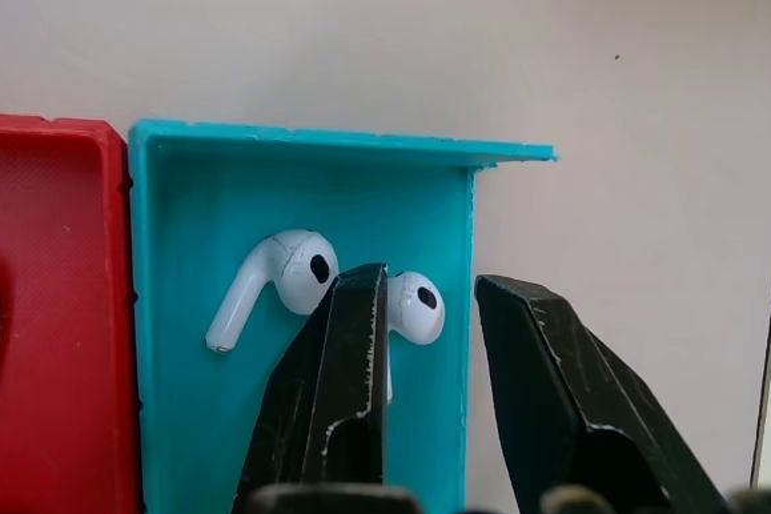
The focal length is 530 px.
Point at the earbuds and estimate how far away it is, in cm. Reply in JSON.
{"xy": [412, 306], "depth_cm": 9.9}
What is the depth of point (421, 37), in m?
0.11
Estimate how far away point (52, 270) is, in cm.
8.7
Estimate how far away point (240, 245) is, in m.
0.10
